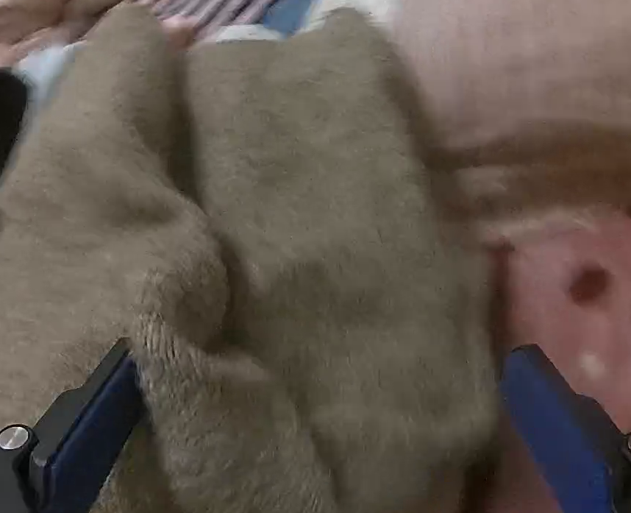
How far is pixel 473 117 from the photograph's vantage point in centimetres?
16.9

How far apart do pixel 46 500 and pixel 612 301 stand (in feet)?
0.564

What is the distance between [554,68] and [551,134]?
0.026 m

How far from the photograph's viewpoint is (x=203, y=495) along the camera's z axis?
0.324 ft

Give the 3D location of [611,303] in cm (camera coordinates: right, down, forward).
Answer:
(10.5, 1.9, 13.7)

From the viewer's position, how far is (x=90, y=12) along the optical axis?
98.7 centimetres

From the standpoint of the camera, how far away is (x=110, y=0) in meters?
0.975

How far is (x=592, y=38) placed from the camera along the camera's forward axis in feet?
0.414

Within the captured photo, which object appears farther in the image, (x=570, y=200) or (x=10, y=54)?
(x=10, y=54)

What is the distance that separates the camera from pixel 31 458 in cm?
6.3

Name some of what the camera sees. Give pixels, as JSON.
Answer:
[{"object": "fuzzy garment", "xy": [261, 237]}]

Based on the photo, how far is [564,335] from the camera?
13.9 cm

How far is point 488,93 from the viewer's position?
16.2cm

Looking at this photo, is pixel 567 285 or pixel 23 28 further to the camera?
pixel 23 28

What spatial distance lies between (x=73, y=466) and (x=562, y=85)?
0.605 ft

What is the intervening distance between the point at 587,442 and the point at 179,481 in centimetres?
9.0

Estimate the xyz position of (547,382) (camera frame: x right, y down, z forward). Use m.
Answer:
(0.049, 0.028, 0.085)

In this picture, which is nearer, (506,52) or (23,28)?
(506,52)
